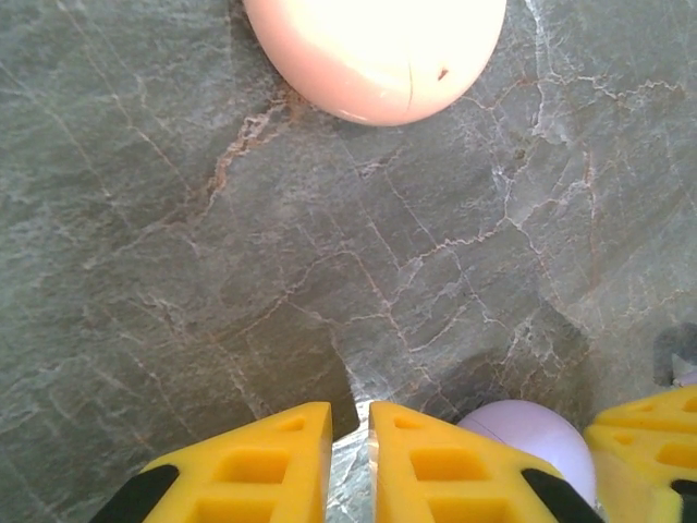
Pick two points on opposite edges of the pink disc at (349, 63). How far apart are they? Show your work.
True size ≈ 3.8 cm
Edges: (272, 63), (486, 63)
Size in the image = 486 - 272 = 214 px
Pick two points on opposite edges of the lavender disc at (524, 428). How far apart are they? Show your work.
True size ≈ 3.1 cm
Edges: (485, 405), (594, 471)
Size in the image = √((594 - 485)² + (471 - 405)²) = 127 px
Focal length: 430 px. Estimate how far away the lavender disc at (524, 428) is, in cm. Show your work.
Depth = focal length × true size / size in the image = 430 × 3.1 / 127 = 10.5 cm
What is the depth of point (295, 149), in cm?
8.3
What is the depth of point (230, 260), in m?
0.081
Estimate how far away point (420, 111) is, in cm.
7.6
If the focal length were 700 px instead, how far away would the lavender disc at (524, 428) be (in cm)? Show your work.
Depth = focal length × true size / size in the image = 700 × 3.1 / 127 = 17.1 cm
